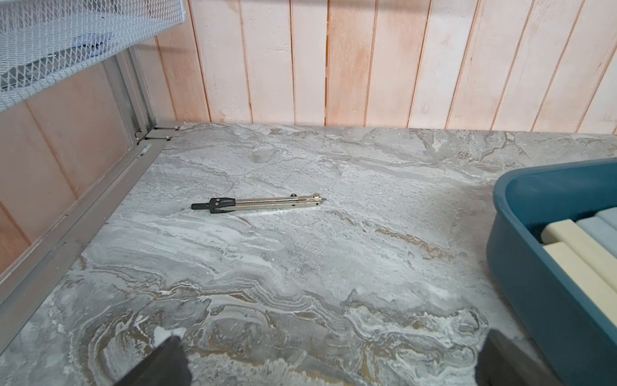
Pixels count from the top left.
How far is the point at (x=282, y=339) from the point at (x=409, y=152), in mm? 268 mm.
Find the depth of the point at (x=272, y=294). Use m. 0.244 m.
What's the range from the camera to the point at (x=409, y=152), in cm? 38.4 cm.
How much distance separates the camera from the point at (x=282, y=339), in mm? 219 mm.
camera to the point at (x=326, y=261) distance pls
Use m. 0.266 m.
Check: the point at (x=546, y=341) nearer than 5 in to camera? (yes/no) No.
